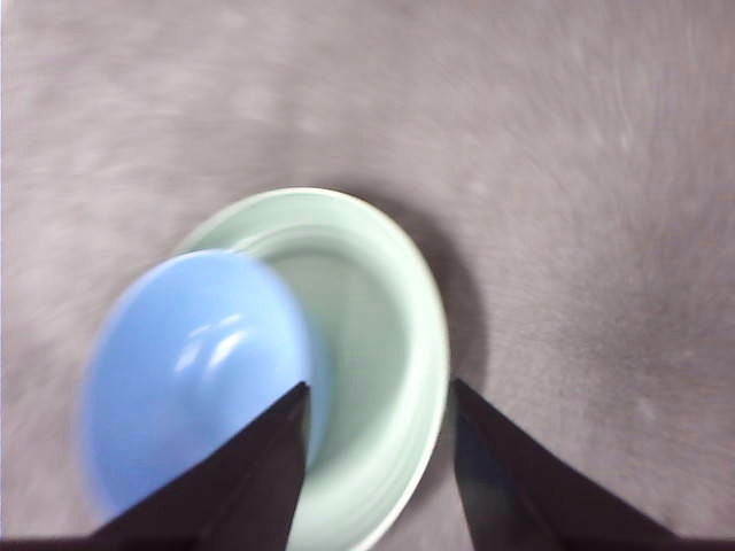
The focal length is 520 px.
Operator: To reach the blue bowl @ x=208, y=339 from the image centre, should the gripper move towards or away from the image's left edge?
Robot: Towards
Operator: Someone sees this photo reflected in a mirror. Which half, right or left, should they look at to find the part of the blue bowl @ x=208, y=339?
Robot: Right
